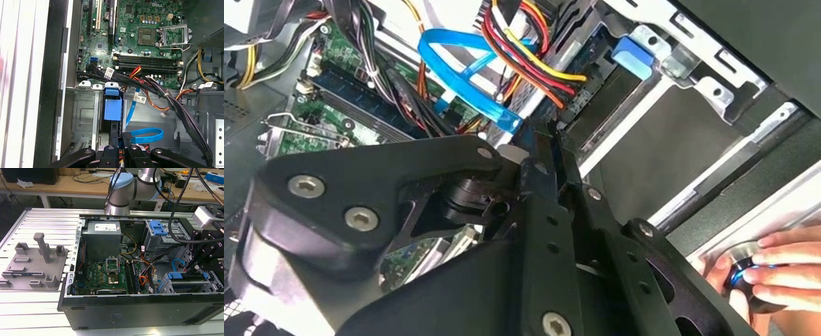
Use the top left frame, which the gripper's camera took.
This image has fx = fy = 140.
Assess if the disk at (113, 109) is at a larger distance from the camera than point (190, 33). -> No
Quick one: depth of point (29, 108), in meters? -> Roughly 0.324m.
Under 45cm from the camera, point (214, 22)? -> Yes
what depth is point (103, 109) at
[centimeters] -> Somewhere near 17.8cm.
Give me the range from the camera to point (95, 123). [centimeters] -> Roughly 17.5cm from the viewpoint.
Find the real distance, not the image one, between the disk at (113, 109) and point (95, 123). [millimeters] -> About 29mm, straight-line.
